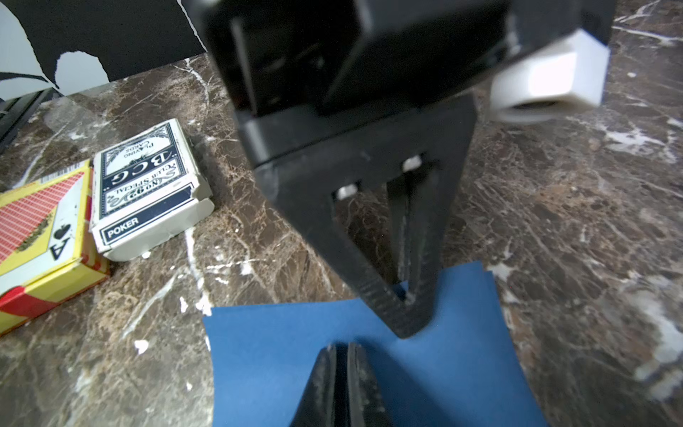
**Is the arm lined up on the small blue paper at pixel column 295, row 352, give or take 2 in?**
yes

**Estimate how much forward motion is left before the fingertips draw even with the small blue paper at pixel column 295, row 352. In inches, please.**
0.2 in

